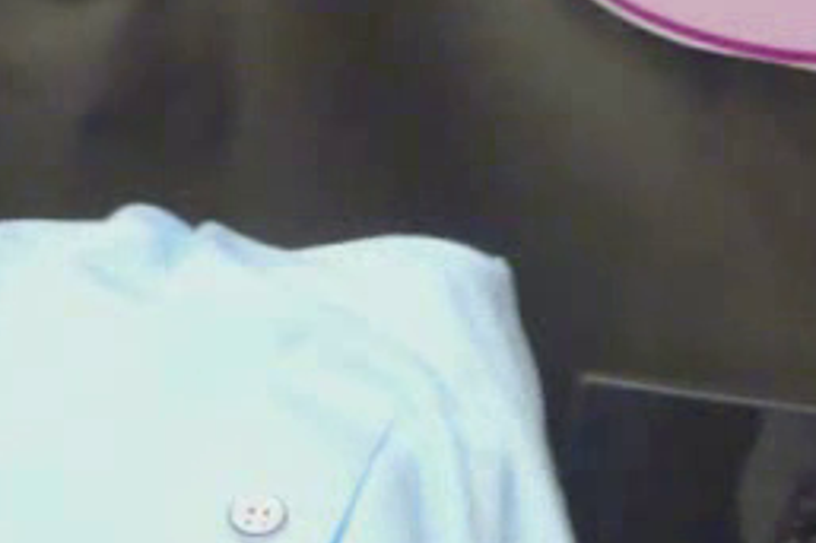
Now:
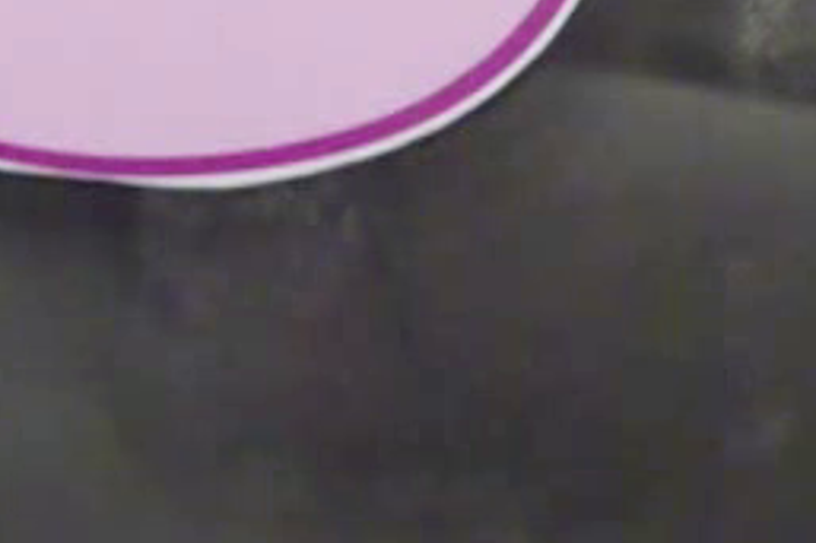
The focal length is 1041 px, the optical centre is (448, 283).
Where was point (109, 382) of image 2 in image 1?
[748, 195]
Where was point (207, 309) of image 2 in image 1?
out of view
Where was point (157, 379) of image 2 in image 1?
[780, 196]
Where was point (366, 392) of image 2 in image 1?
out of view
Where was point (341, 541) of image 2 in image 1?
out of view
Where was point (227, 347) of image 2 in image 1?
out of view
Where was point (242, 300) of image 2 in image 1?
out of view
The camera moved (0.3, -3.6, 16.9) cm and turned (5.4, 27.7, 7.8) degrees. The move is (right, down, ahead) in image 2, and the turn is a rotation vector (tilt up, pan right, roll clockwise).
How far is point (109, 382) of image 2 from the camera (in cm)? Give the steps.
Same point in image 1: (748, 195)
Lens distortion: too large to triangulate
Depth: about 28.4 cm
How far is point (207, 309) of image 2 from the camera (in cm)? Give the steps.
Same point in image 1: out of view, so can't triangulate
Depth: about 27.6 cm
